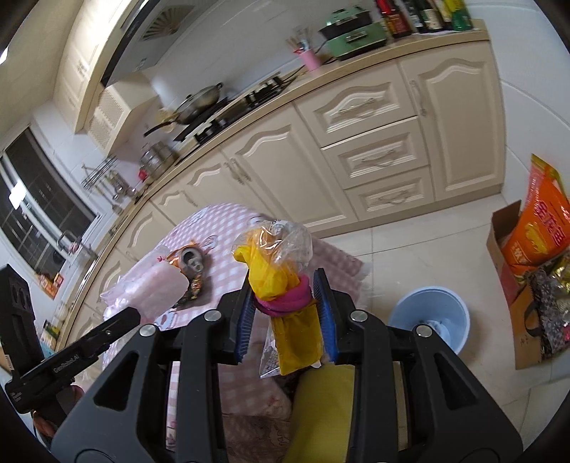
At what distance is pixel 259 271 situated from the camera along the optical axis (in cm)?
10.0

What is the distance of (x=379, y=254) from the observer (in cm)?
97.6

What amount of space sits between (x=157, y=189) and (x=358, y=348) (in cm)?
147.0

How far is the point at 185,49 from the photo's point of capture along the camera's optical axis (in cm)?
102.5

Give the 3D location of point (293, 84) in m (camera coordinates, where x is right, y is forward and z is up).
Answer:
(0.029, 0.815, 0.577)

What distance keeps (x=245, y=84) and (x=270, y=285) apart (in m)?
1.420

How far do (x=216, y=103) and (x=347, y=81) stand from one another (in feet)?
2.703

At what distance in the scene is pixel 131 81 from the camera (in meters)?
1.089

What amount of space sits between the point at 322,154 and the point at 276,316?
32.44 inches

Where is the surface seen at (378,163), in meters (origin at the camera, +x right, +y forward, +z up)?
(0.369, 0.815, 0.224)

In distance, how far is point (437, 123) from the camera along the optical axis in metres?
0.612

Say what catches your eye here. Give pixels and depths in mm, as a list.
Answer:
- glossy yellow wrapper [281,285]: 96 mm

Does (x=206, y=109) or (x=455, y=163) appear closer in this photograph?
(x=455, y=163)

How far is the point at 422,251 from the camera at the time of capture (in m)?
0.847

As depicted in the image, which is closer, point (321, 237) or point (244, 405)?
point (244, 405)

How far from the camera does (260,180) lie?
1024 mm

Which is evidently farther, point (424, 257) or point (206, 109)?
point (206, 109)

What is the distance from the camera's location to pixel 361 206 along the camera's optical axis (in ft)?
3.304
